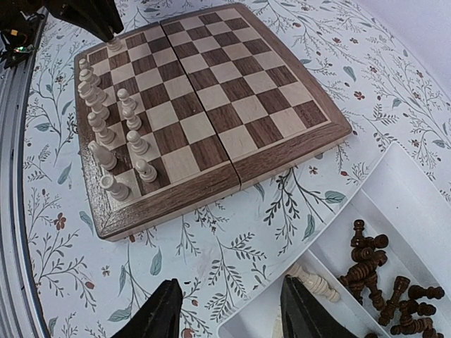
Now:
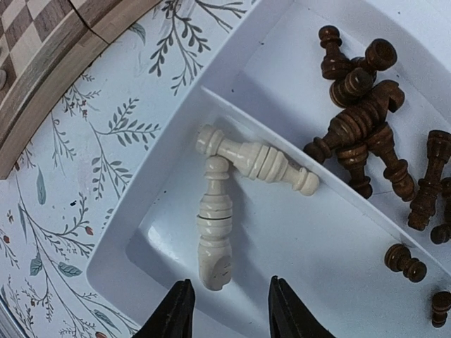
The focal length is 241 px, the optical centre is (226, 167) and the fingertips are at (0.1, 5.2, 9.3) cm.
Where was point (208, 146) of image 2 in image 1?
[295, 273]
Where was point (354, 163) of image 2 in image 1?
[356, 290]
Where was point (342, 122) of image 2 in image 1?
[355, 270]
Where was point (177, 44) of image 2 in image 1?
[282, 209]
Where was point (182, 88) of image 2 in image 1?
[281, 237]
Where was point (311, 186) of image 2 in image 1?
[336, 299]
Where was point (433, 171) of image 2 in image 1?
[395, 296]
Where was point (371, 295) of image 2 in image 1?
out of view
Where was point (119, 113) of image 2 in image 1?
[240, 239]
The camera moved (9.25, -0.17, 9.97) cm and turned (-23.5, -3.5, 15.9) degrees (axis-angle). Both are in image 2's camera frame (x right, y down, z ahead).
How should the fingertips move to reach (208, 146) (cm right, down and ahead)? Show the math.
Same point in image 1: (295, 273)
Lens distortion: too large to triangulate
Estimated depth ≈ 10.6 cm
Right of the camera = (x - centre x) × depth / focal length = (208 - 226) × 10.6 / 241 = -0.8 cm
Down from the camera = (y - centre y) × depth / focal length = (146 - 167) × 10.6 / 241 = -0.9 cm
From the fingertips = (right, down, depth) - fingertips = (-0.8, -0.9, 10.6) - (0.1, 5.2, 9.3) = (-0.9, -6.1, 1.3) cm
Between the fingers? no
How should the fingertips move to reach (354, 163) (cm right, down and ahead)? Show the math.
Same point in image 1: (356, 290)
Lens distortion: too large to triangulate
Estimated depth ≈ 9.8 cm
Right of the camera ≈ 5.8 cm
Down from the camera ≈ -0.2 cm
From the fingertips = (right, down, depth) - fingertips = (5.8, -0.2, 9.8) - (0.1, 5.2, 9.3) = (5.7, -5.4, 0.5) cm
Between the fingers? no
